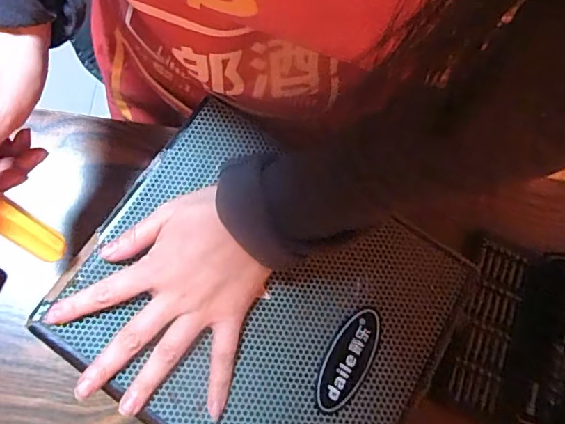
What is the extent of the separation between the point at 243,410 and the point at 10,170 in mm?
206

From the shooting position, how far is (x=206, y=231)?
31.2 centimetres

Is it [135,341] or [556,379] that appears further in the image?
[556,379]

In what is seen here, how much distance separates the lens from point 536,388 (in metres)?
0.441

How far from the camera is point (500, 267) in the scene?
1.546 feet

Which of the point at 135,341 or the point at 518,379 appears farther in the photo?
the point at 518,379

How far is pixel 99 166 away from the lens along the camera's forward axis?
440 millimetres

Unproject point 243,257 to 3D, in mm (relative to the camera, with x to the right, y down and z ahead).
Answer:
(-27, 26, 315)

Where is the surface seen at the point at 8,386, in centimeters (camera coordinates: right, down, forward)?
(-21.3, 13.2, 38.3)

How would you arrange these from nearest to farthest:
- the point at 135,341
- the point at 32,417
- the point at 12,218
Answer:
1. the point at 12,218
2. the point at 135,341
3. the point at 32,417

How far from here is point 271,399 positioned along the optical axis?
0.333m

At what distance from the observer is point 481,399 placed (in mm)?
439

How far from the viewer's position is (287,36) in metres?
0.231

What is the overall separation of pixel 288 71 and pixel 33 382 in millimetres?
305

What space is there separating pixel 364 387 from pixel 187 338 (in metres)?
0.114

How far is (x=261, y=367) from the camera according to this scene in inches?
13.26

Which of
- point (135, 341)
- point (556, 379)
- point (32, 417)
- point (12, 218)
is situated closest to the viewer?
point (12, 218)

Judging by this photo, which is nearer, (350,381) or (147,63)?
(350,381)

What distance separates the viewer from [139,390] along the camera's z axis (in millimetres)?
311

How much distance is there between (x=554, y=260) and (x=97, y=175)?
404 millimetres

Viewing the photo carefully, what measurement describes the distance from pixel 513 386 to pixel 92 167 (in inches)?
15.45

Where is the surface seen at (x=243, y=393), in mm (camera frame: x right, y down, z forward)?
(-28, 110, 331)

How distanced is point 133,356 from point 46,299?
0.226 feet
